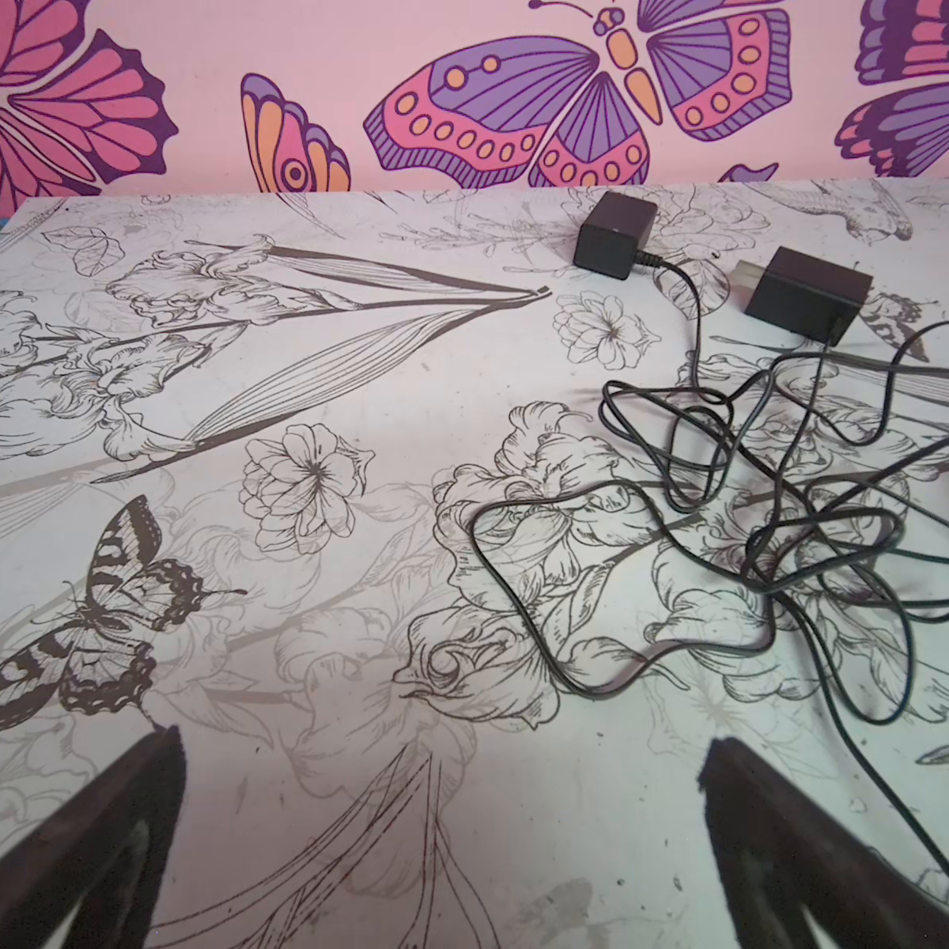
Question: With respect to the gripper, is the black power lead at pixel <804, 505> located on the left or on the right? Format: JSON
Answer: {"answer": "right"}

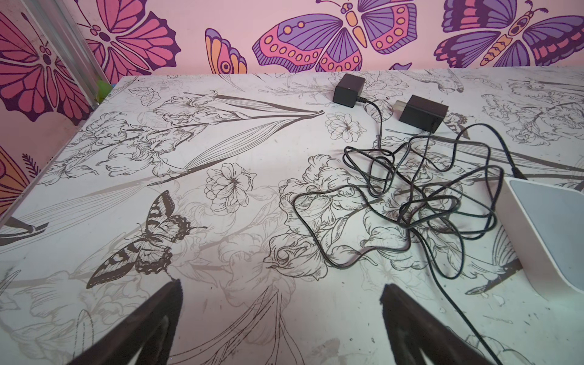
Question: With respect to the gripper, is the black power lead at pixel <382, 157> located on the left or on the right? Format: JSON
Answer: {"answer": "right"}

